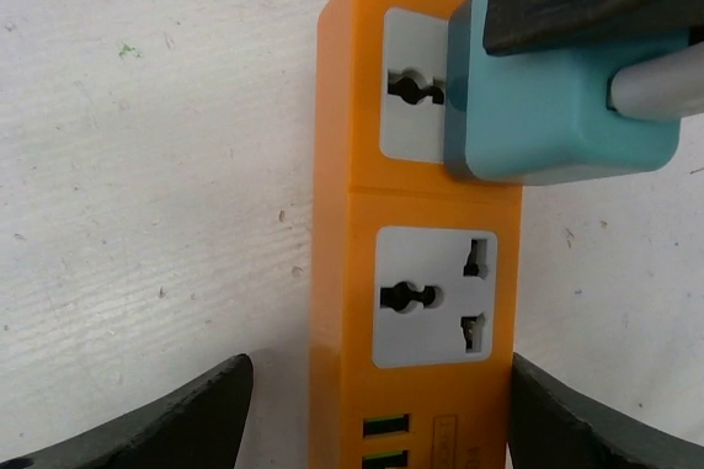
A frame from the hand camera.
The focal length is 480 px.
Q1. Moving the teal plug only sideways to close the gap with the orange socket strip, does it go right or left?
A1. left

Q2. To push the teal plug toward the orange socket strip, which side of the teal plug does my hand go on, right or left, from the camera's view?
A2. right

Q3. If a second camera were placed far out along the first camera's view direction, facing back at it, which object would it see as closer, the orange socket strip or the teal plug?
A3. the orange socket strip

